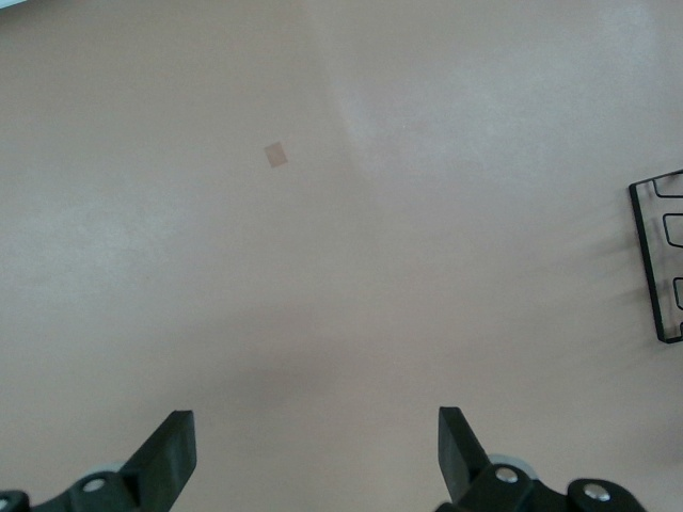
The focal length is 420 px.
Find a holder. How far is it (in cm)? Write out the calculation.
Position in the image: (647, 253)
Opposite edges: (655, 177), (655, 331)
Apparent size = 331 - 177 = 154 px
Real size: about 21.0 cm
Depth = focal length * real size / apparent size = 420 * 21.0 / 154 = 57.3 cm
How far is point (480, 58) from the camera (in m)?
0.535
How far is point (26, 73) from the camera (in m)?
0.555
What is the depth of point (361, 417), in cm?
60.0
